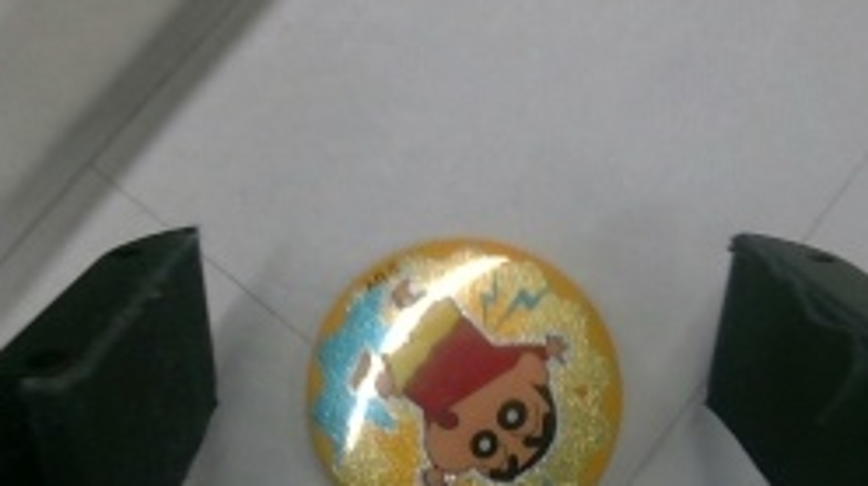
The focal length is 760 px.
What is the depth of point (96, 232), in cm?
11.3
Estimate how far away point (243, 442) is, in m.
0.109
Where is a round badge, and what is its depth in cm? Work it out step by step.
Position in the image: (467, 403)
Opposite edges: (309, 396), (621, 396)
Span in the image = 621 - 309 = 312 px
Actual span ~ 4.3 cm
Distance = focal length * actual span / span in the image = 760 * 4.3 / 312 = 10.5 cm
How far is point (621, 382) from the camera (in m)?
0.107
